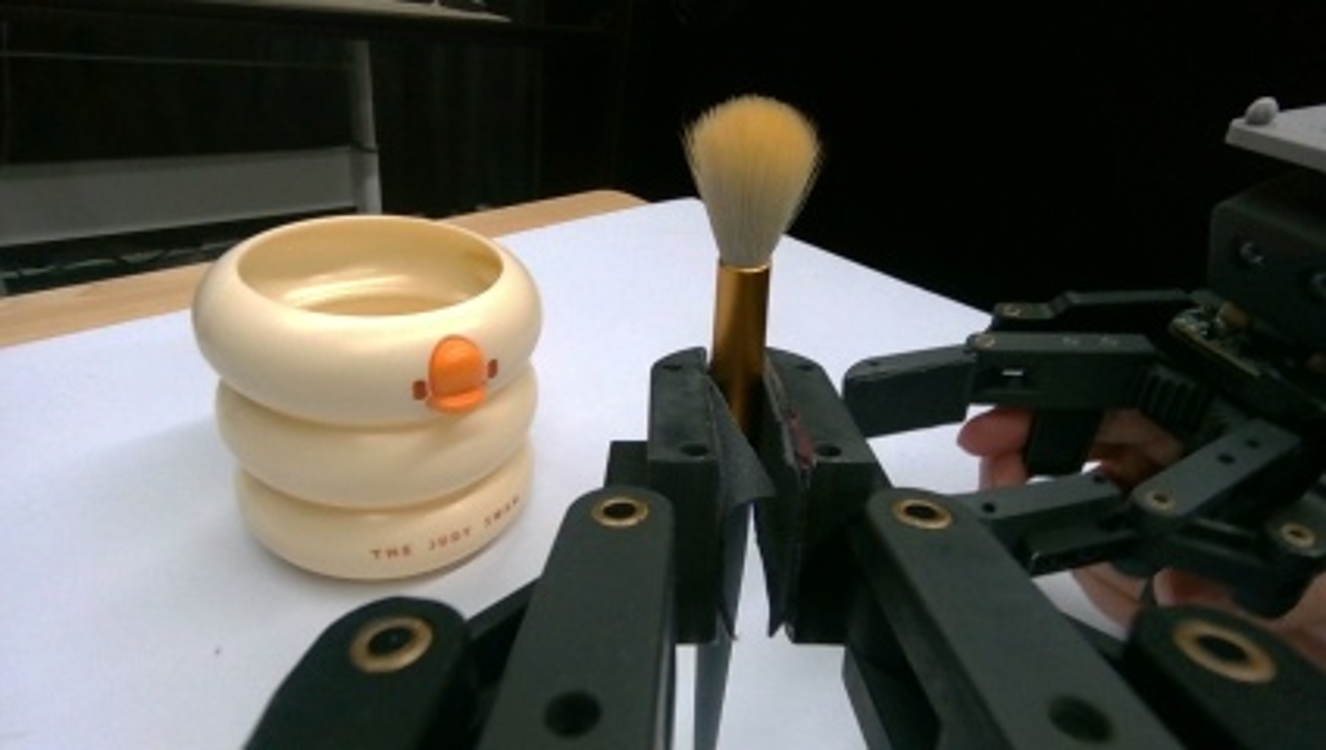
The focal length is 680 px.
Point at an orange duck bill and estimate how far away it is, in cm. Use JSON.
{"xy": [458, 373], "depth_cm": 19.0}
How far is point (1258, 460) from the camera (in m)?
0.154
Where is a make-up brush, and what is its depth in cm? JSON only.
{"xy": [752, 173], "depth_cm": 8.8}
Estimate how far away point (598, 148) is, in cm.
148.6
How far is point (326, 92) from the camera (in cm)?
160.2
